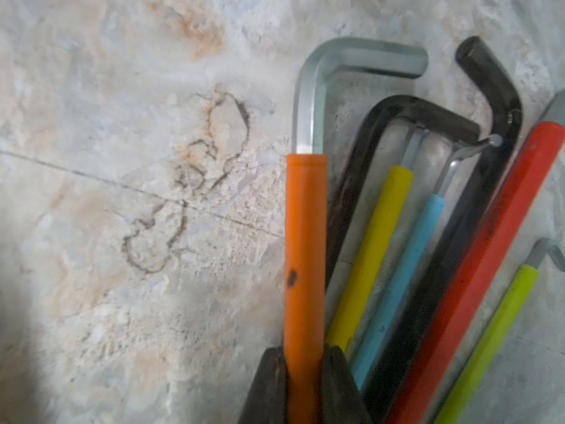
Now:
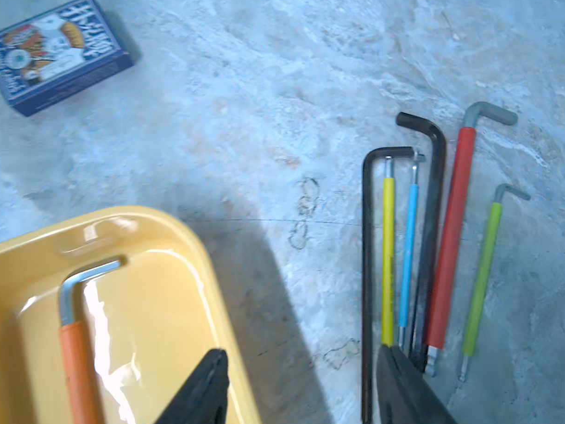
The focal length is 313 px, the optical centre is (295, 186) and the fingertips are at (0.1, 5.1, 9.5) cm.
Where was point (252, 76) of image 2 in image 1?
out of view
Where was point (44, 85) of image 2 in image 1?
out of view
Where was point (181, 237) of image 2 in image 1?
out of view
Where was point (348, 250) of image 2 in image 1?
[268, 298]
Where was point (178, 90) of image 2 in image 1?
out of view
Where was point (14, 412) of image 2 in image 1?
out of view
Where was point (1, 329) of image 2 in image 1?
out of view
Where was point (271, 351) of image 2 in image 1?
out of view
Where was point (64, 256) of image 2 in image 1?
out of view
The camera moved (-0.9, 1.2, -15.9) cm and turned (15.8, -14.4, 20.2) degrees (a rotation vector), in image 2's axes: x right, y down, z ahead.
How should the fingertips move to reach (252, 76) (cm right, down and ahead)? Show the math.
Same point in image 1: out of view, so can't triangulate
Depth by eye ≈ 27.5 cm
Right of the camera ≈ -3.8 cm
Down from the camera ≈ -9.0 cm
Offset = (right, down, depth) - fingertips = (-3.8, -9.0, 27.5) - (0.1, 5.1, 9.5) = (-3.9, -14.1, 18.0) cm
Between the fingers? no
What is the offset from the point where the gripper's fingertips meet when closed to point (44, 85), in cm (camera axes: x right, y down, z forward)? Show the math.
Same point in image 1: out of view, so can't triangulate
Depth by eye ≈ 23.2 cm
Right of the camera ≈ -18.7 cm
Down from the camera ≈ -7.0 cm
Offset = (right, down, depth) - fingertips = (-18.7, -7.0, 23.2) - (0.1, 5.1, 9.5) = (-18.8, -12.1, 13.7) cm
Between the fingers? no
